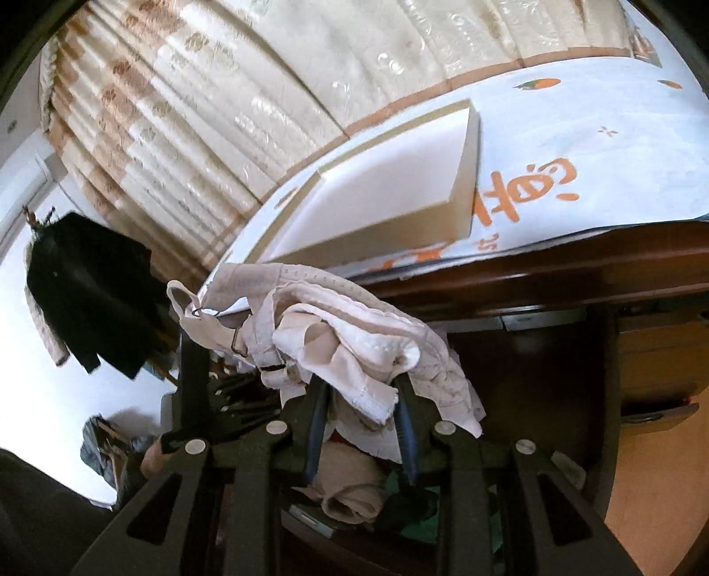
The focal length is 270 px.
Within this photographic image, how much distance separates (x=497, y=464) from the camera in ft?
0.20

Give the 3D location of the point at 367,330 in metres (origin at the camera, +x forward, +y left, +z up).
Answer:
(0.111, -0.004, -0.011)

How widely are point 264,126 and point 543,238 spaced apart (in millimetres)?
837

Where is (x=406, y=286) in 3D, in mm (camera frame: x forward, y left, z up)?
(181, -32, 12)

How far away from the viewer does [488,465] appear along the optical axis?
2.40 inches

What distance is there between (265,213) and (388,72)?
0.50 m

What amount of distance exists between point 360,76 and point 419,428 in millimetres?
724

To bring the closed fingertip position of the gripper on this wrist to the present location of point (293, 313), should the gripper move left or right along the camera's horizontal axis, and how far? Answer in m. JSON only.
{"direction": "left", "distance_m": 0.029}

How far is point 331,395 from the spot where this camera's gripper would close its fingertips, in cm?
2.5

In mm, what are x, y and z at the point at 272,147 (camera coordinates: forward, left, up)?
(735, 275, 500)

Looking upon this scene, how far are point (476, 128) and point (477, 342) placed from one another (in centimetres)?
24.6

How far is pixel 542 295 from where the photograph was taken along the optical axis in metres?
0.14

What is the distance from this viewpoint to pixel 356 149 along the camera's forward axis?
403 mm

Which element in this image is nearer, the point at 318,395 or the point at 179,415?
the point at 318,395

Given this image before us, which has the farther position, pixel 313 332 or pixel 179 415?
pixel 179 415

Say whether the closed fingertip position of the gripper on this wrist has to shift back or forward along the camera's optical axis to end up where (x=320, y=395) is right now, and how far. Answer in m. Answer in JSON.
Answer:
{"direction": "back", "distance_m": 0.034}

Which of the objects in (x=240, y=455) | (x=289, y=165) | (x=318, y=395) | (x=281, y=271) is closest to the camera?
(x=240, y=455)

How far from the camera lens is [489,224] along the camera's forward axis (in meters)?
0.15

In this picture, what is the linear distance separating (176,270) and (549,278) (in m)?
1.84

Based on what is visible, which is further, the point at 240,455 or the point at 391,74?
the point at 391,74

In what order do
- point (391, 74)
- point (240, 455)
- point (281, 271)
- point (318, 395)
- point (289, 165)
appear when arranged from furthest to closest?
1. point (289, 165)
2. point (391, 74)
3. point (281, 271)
4. point (318, 395)
5. point (240, 455)

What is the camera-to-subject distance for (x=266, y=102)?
0.59 meters

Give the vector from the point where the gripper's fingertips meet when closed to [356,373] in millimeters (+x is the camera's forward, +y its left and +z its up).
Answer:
(-30, 2, 11)

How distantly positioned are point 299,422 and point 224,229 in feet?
3.98

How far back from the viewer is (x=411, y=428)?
78 millimetres

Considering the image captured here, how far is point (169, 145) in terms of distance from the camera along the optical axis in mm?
720

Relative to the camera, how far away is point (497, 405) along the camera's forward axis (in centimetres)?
22.9
